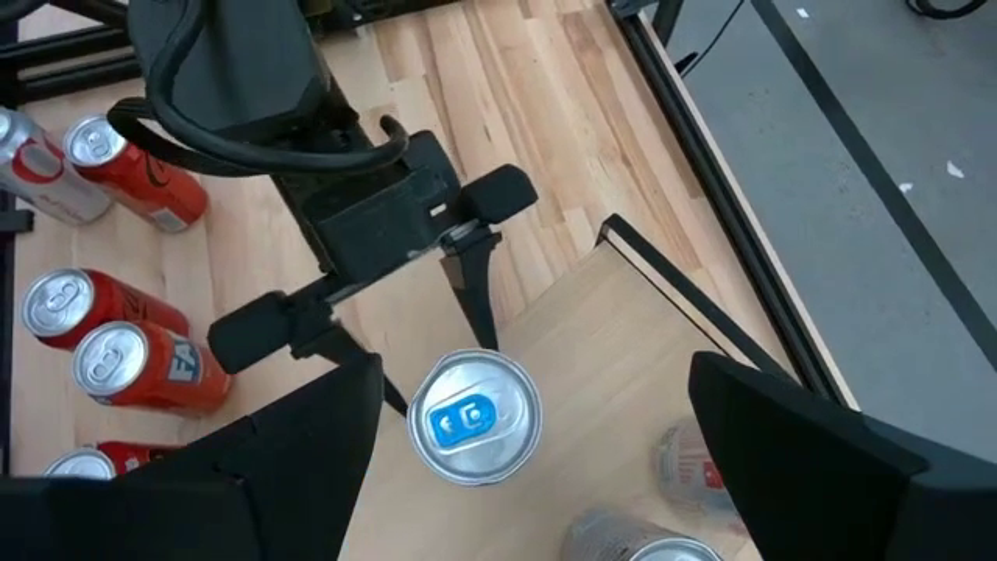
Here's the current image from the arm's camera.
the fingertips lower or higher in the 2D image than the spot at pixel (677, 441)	higher
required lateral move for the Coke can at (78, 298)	left
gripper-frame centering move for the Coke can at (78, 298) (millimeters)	left 327, down 88
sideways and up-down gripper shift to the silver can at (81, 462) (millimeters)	left 290, down 176
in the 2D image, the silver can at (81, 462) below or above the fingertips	below
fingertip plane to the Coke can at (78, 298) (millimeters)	254
